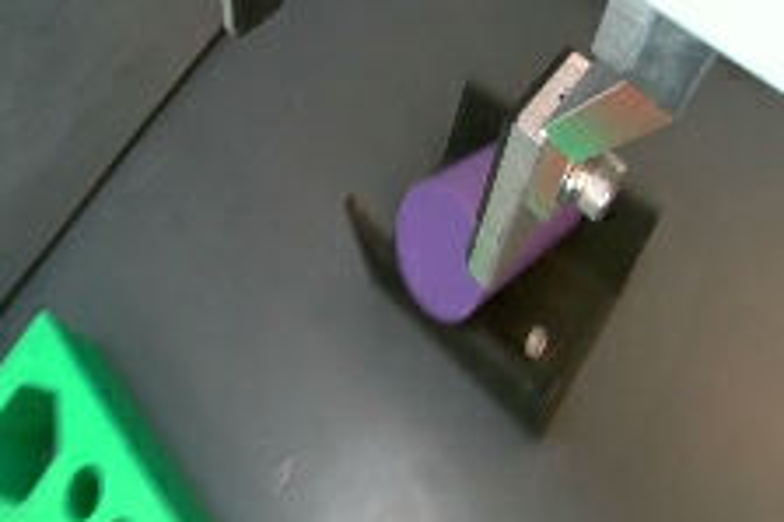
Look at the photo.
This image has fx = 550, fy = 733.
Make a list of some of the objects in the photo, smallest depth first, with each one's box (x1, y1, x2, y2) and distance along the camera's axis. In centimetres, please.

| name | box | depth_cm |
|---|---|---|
| purple cylinder | [396, 144, 581, 322] | 24.8 |
| black metal bracket | [346, 84, 658, 434] | 29.6 |

